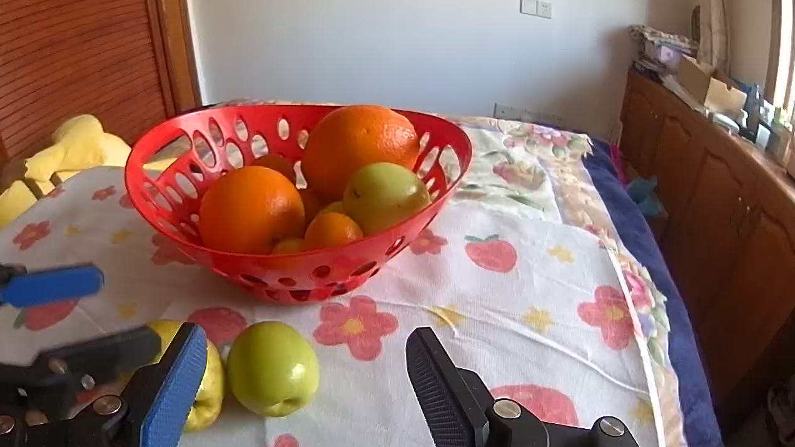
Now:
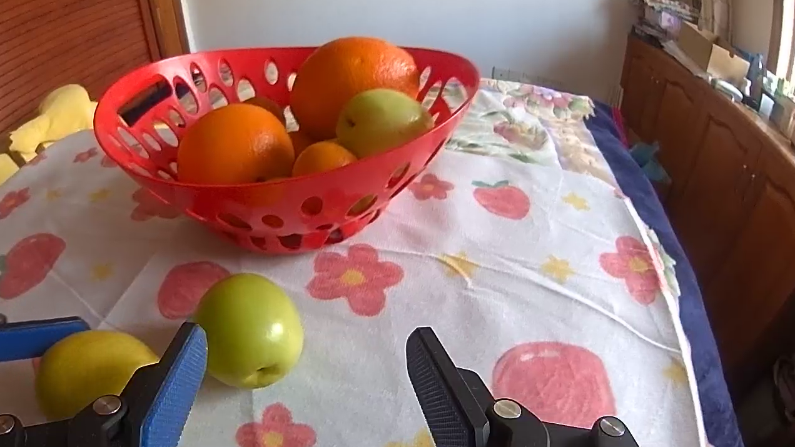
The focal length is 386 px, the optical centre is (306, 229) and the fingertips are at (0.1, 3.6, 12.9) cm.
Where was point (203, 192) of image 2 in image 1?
[226, 256]
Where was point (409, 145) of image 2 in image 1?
[407, 222]
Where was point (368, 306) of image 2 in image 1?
[366, 352]
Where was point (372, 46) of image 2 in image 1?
[377, 116]
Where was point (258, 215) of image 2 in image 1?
[274, 276]
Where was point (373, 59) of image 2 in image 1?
[378, 129]
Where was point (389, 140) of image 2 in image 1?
[389, 214]
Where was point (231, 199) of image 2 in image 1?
[251, 263]
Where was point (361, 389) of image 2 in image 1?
[358, 423]
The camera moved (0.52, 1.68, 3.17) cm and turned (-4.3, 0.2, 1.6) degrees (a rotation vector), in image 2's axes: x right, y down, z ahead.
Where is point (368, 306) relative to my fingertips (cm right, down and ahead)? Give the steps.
In image 1: (366, 352)
Lens distortion: too large to triangulate
Depth ≈ 20.9 cm
Right of the camera = (x - centre x) × depth / focal length = (368 - 306) × 20.9 / 386 = 3.4 cm
Down from the camera = (y - centre y) × depth / focal length = (306 - 229) × 20.9 / 386 = 4.2 cm
From the fingertips = (right, down, depth) - fingertips = (3.4, 4.2, 20.9) - (0.1, 3.6, 12.9) = (3.3, 0.6, 8.0) cm
Would closing now pinch that exact spot? no
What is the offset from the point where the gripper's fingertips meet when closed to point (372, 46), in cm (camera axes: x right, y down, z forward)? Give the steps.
In image 1: (377, 116)
Lens distortion: too large to triangulate
Depth ≈ 23.3 cm
Right of the camera ≈ 4.4 cm
Down from the camera ≈ -12.2 cm
From the fingertips = (right, down, depth) - fingertips = (4.4, -12.2, 23.3) - (0.1, 3.6, 12.9) = (4.3, -15.8, 10.4) cm
Would closing now pinch that exact spot? no
